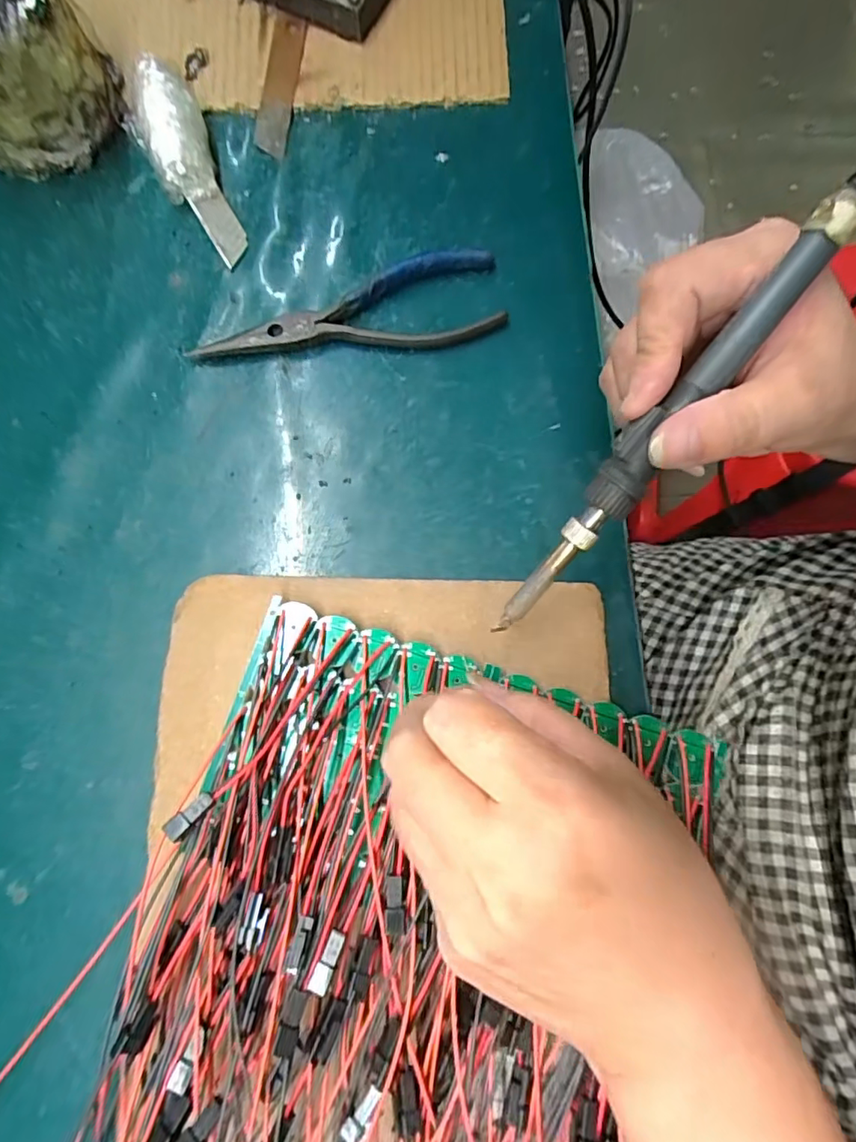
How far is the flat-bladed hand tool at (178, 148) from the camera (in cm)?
29.9
